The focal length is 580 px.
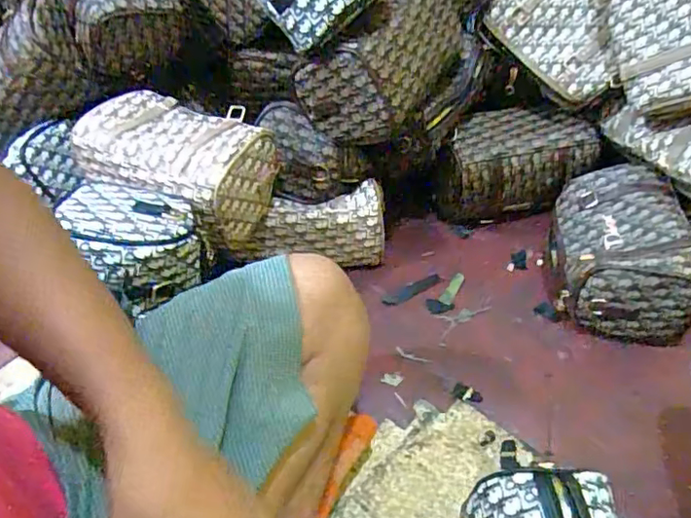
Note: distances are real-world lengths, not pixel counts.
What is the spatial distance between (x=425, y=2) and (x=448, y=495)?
59.7cm

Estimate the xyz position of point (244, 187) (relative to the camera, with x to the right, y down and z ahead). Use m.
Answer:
(-0.120, -0.085, 0.687)

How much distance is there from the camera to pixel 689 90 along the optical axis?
0.688 m

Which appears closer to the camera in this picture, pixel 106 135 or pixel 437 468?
pixel 437 468

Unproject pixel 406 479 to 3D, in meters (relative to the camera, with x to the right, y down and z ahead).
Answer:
(0.064, 0.234, 0.611)

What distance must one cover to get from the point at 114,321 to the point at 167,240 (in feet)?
0.729

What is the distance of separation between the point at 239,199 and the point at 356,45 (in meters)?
0.221

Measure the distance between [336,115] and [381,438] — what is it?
0.394m

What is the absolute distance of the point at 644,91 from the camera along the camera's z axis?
0.743 meters

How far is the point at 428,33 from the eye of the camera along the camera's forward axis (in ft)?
2.459

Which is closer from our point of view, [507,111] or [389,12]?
[389,12]

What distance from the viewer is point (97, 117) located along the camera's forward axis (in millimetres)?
741

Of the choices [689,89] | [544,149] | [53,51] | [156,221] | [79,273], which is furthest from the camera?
[544,149]

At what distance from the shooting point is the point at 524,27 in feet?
2.753

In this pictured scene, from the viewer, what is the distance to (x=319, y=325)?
49.3 centimetres

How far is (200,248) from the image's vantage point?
23.77 inches

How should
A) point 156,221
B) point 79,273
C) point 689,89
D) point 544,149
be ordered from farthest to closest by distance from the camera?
1. point 544,149
2. point 689,89
3. point 156,221
4. point 79,273

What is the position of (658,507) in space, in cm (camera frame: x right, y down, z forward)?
(31.3, 24.8, 57.6)

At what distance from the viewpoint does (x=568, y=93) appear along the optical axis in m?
0.838

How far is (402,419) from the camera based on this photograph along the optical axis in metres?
0.665

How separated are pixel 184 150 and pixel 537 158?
505 millimetres

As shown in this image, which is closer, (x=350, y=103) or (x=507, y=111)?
(x=350, y=103)

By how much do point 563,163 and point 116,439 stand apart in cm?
75.4
